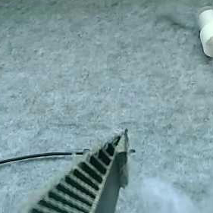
[request] What's the distance to the surface at <99, 117> from the camera position in centimetres?
[reply] 25.5 cm
[request] Please give distance of the surface at <123, 99> from the surface at <6, 61>. Give it in centimetres.
[reply] 13.0 cm
[request] Estimate the distance between the camera and the surface at <123, 99>. Give it in centimetres.
[reply] 25.9 cm
[request] Camera distance of the surface at <78, 148> in centimetres?
[reply] 24.6 cm
[request] Guess how far the surface at <6, 61> is from the lens. Give it in centimetres.
[reply] 32.7 cm
[request] Please report the distance between the lens and the surface at <47, 1>. Give it in centimetres.
[reply] 36.6 cm
[request] Please tell me the depth of the surface at <110, 130> as seen from the camera. Give it in centimetres.
[reply] 24.6 cm
[request] Where along the depth axis is the surface at <44, 55>, counting from the camera in centimetres?
[reply] 31.6 cm
